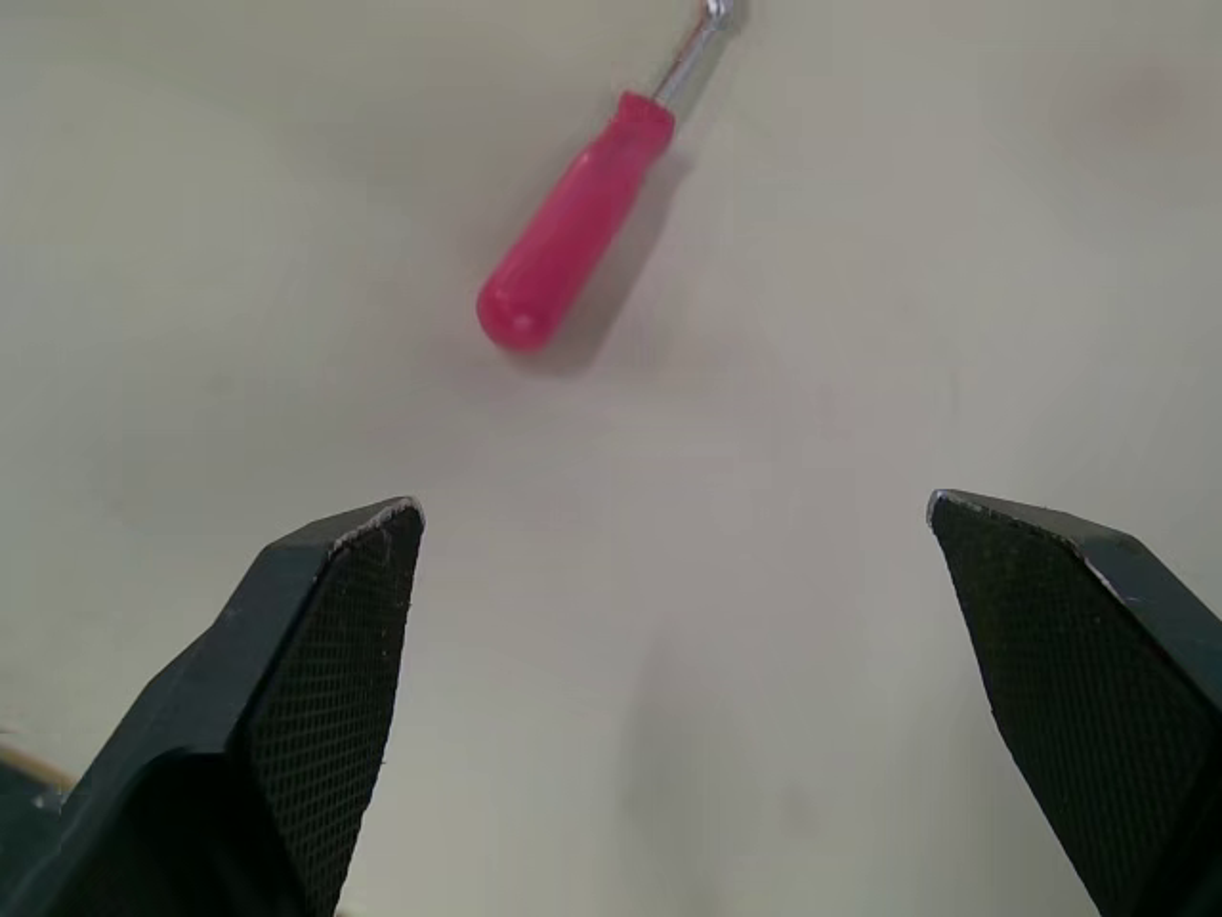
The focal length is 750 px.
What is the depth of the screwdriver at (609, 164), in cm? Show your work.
Physical span ≈ 2.0 cm
Opposite edges: (584, 148), (644, 188)
Span in the image = √((644 - 584)² + (188 - 148)²) = 72 px
Depth = focal length · physical span / span in the image = 750 · 2.0 / 72 = 20.8 cm
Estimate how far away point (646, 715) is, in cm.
17.0
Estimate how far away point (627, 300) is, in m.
0.204
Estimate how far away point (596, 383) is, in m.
0.195
